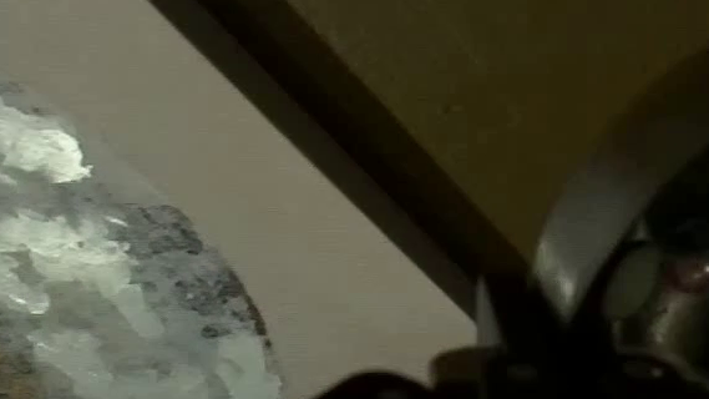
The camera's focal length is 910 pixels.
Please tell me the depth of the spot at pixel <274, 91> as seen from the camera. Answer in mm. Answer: 503
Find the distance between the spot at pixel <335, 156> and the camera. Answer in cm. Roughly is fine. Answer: 52
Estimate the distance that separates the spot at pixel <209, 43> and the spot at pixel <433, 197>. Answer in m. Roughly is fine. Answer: 0.17
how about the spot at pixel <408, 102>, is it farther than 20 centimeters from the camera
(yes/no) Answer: yes
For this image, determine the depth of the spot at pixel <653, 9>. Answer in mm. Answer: 478
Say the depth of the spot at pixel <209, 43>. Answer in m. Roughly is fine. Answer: 0.47
